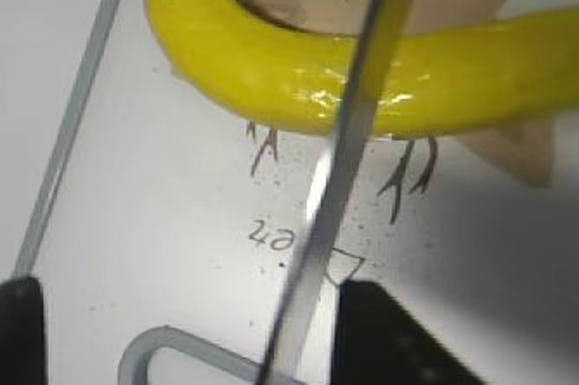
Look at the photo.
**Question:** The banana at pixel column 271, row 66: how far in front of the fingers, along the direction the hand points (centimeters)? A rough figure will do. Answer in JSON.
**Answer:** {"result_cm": 17}

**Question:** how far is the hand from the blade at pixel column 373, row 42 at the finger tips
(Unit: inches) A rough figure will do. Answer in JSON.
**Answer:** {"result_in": 7}

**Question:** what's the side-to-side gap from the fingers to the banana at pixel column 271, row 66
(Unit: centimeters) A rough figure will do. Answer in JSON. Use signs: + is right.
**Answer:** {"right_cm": 3}

